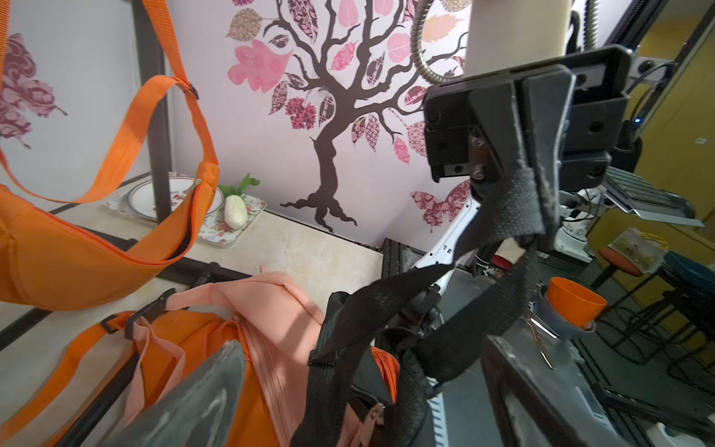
### How much farther forward along the gripper's axis is the black strap at (503, 209) than the fingertips? I need it in cm.
2cm.

### The black strap at (503, 209) is the target. How far do I shift sideways and vertically to align? I need it in cm.
5cm to the right, then 5cm up.

